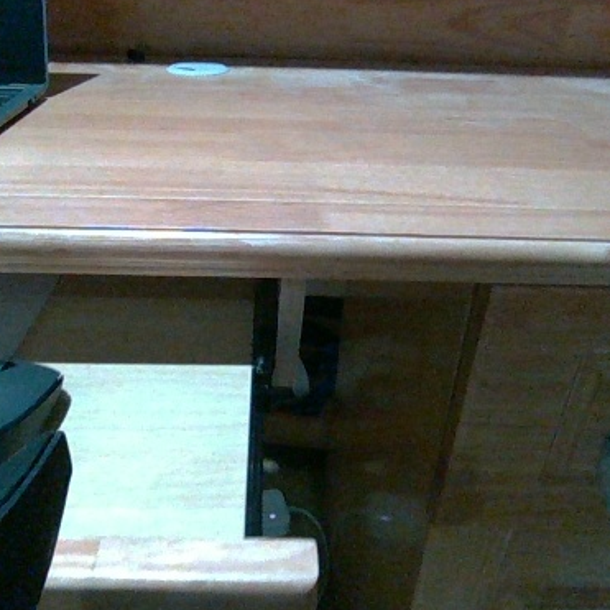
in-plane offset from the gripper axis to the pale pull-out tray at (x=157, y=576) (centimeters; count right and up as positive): -4.2, -10.3
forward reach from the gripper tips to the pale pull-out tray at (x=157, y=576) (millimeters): 57
